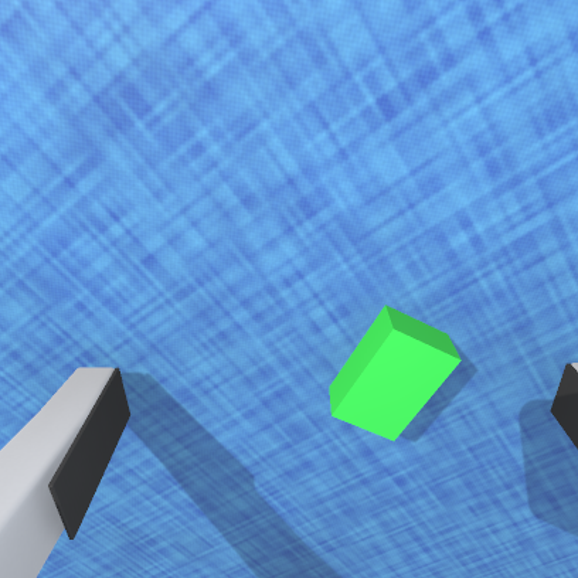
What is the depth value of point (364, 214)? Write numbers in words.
Ninety-seven millimetres.
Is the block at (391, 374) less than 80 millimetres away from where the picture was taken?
Nope.
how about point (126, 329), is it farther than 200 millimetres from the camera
Nope.
